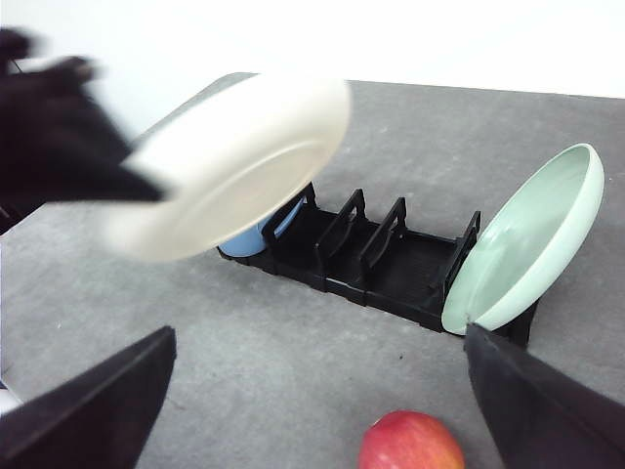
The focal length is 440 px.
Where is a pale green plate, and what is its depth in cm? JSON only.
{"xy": [539, 230], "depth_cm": 41.9}
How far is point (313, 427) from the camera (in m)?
0.420
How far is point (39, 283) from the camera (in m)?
0.674
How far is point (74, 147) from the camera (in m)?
0.221
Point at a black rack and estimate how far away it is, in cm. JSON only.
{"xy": [389, 268], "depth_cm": 52.7}
